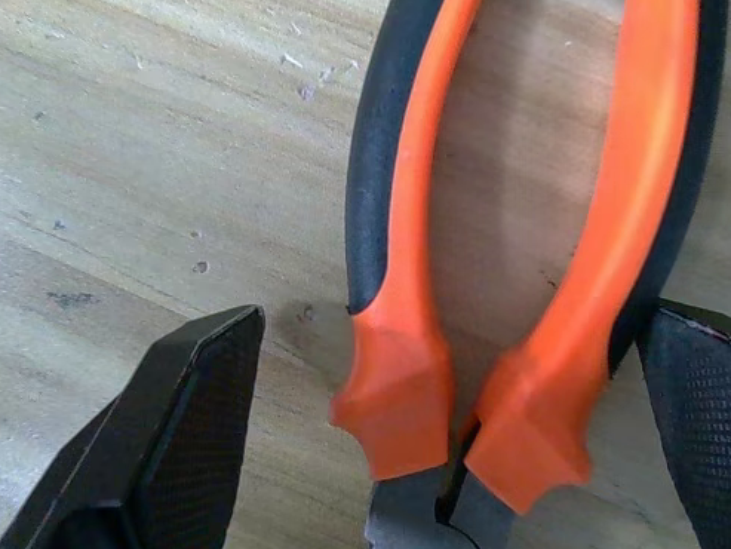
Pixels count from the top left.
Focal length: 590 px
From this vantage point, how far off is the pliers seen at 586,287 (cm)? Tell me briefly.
The depth of the pliers seen at 586,287 is 8.8 centimeters.
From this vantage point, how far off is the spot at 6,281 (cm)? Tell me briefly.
The depth of the spot at 6,281 is 11.5 centimeters.
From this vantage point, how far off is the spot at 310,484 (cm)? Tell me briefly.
The depth of the spot at 310,484 is 11.3 centimeters.
